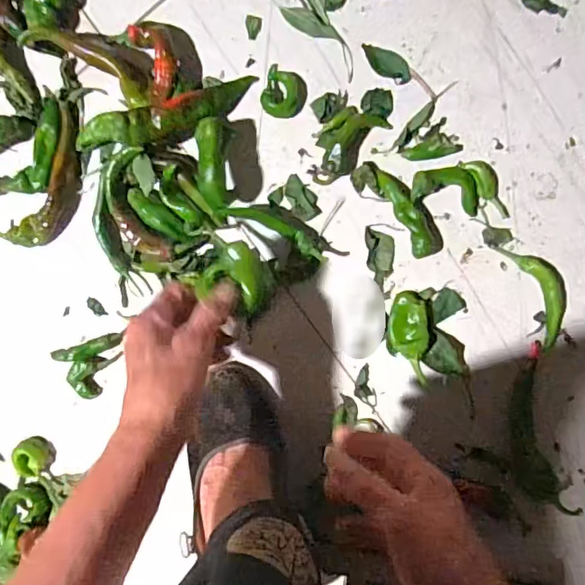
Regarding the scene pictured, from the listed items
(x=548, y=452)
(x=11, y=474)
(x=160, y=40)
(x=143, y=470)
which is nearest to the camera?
(x=143, y=470)

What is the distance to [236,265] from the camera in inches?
16.17

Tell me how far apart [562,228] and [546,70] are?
13.7 cm

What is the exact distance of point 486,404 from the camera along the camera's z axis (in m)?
0.491

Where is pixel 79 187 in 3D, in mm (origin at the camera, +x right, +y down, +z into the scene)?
(-200, -98, 488)

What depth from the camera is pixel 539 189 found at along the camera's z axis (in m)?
0.464

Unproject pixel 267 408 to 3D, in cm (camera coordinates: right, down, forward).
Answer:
(-2.3, 11.0, 49.4)

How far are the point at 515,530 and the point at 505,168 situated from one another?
33.9cm

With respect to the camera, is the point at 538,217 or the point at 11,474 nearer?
the point at 538,217

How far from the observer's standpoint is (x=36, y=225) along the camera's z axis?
1.594 ft

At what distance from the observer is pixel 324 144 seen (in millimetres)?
462

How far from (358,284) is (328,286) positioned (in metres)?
0.028

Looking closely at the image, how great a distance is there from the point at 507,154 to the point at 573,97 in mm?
74

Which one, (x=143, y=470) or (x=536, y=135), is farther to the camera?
(x=536, y=135)

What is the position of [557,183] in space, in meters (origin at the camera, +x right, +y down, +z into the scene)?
(0.235, -0.097, 0.462)

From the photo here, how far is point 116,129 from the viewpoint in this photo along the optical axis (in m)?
0.432

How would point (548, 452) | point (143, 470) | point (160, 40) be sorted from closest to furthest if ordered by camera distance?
1. point (143, 470)
2. point (160, 40)
3. point (548, 452)

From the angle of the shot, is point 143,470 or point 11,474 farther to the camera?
point 11,474

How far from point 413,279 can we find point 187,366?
0.228m

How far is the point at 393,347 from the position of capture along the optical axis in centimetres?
47.7

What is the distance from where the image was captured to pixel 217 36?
46.4cm

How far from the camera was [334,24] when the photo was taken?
0.456 metres

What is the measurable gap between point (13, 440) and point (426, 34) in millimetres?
557
